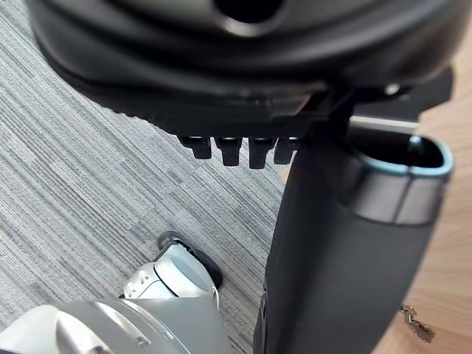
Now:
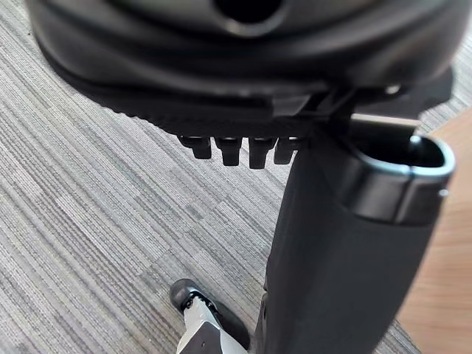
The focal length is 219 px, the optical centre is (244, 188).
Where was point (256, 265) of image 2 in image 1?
[229, 222]
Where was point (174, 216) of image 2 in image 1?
[157, 180]
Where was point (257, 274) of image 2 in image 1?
[230, 229]
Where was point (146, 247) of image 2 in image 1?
[133, 206]
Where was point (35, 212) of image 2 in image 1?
[33, 176]
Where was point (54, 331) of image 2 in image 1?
[61, 273]
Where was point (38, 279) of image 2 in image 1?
[43, 232]
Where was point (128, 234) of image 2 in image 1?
[117, 195]
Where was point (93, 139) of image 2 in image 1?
[77, 108]
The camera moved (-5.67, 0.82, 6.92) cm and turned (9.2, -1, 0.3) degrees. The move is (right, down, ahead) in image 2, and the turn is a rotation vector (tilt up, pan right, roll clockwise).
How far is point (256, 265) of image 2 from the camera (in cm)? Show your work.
In image 1: (229, 222)
Lens distortion: small
Without the rotation = (229, 222) rotated by (-9.2, 1, -0.3) degrees = (233, 259)
Parallax in x = 233 - 256 = -23 px
Pixels from centre = 233 - 244 = -11 px
Depth = (focal length * move right - pixels from centre * move ahead) / parallax = (219 * (-5.67) - (-11) * 6.92) / (-23) = (-1241.73 - (-76.12)) / (-23) = -1165.61 / (-23) = 50.7 cm
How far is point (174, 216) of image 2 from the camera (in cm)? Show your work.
In image 1: (157, 180)
Lens distortion: small
Without the rotation = (157, 180) rotated by (-9.2, 1, -0.3) degrees = (161, 216)
Parallax in x = 161 - 174 = -13 px
Pixels from centre = 161 - 244 = -83 px
Depth = (focal length * move right - pixels from centre * move ahead) / parallax = (219 * (-5.67) - (-83) * 6.92) / (-13) = (-1241.73 - (-574.36)) / (-13) = -667.37 / (-13) = 51.3 cm
